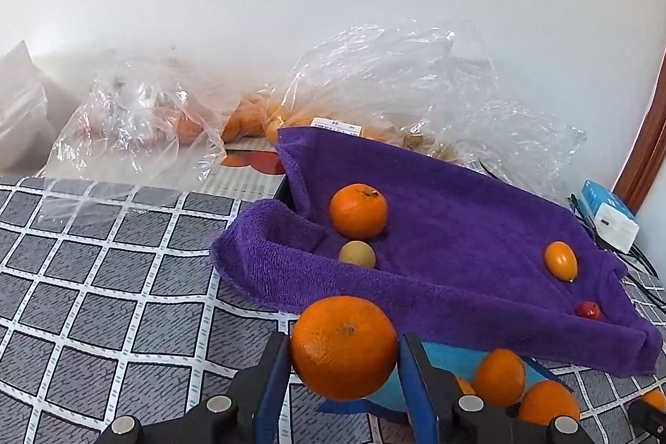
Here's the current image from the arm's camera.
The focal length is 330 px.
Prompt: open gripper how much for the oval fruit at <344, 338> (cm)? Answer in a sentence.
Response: The true width of the oval fruit at <344, 338> is 3.7 cm.

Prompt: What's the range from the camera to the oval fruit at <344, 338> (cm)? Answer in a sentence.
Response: From where the picture was taken, the oval fruit at <344, 338> is about 10.6 cm away.

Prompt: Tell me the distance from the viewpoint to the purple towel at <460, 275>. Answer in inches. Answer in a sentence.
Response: The estimated depth of the purple towel at <460, 275> from the camera is 9.4 in.

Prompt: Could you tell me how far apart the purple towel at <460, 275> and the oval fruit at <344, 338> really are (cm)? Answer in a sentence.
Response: Going straight from the purple towel at <460, 275> to the oval fruit at <344, 338> covers 16.0 cm.

